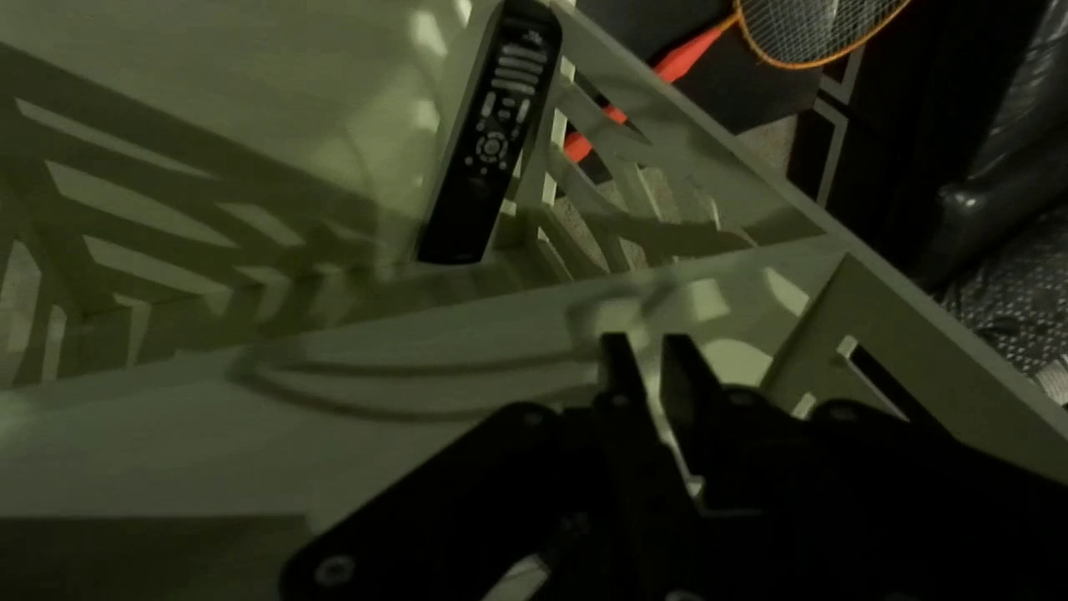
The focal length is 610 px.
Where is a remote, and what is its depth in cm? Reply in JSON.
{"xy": [492, 134], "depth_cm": 48.5}
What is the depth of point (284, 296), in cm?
52.2
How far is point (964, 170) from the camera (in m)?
1.038
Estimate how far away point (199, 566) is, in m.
0.227
